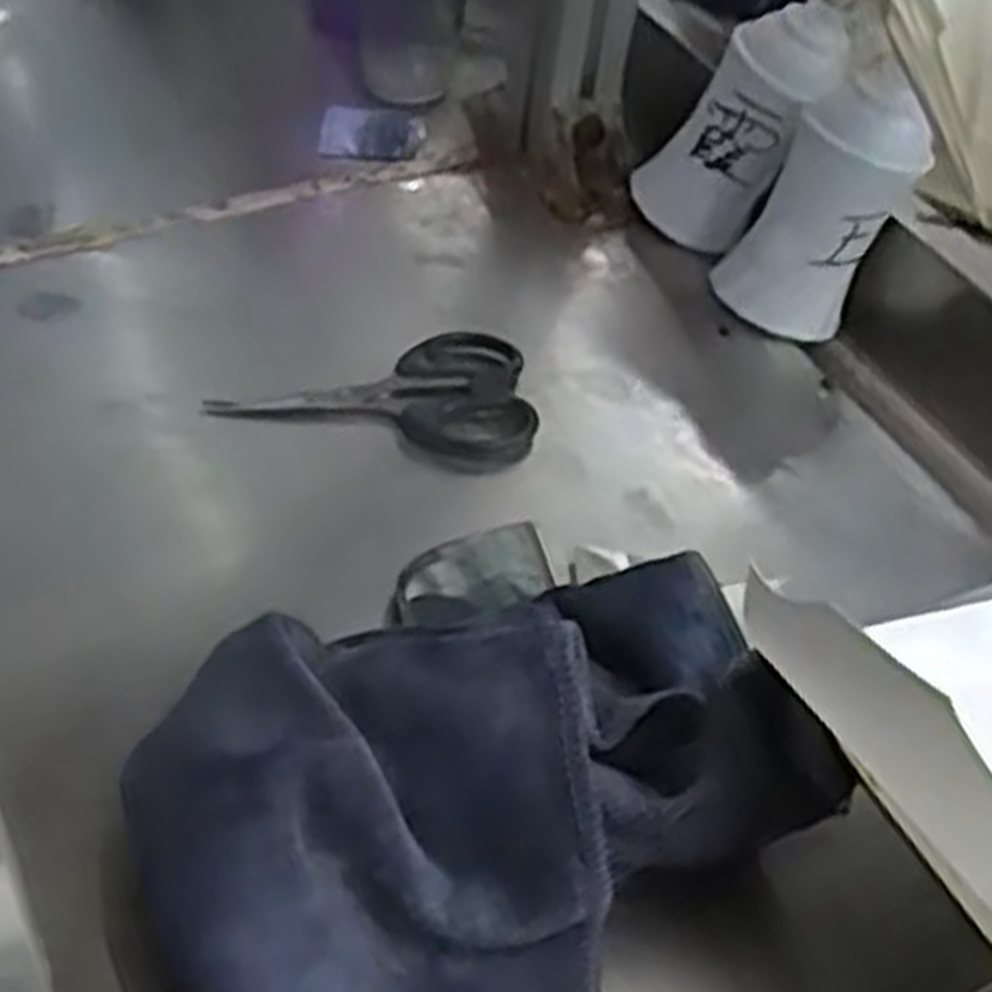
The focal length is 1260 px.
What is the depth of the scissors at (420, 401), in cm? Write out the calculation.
Edge pixels: (205, 401), (514, 465)
Real span parallel to the image plane ≈ 13.2 cm
Apparent span = sqrt((514 - 205)^2 + (465 - 401)^2) = 316 px
Distance = focal length * real span / apparent span = 1260 * 13.2 / 316 = 52.6 cm
